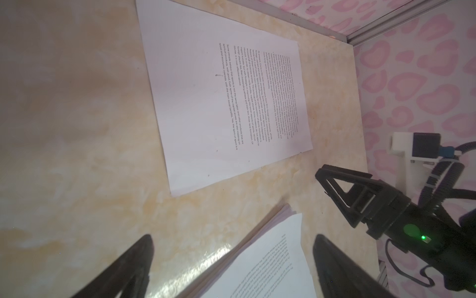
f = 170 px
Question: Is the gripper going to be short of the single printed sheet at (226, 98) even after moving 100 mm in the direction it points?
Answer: Yes.

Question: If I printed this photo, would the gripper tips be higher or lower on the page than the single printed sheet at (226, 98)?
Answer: Lower.

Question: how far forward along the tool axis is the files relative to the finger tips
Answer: 107 mm.

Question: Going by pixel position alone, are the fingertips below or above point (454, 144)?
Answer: Below.

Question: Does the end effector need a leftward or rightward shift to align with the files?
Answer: Right.

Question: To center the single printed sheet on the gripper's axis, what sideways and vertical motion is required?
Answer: Left: 6 mm, then up: 41 mm.

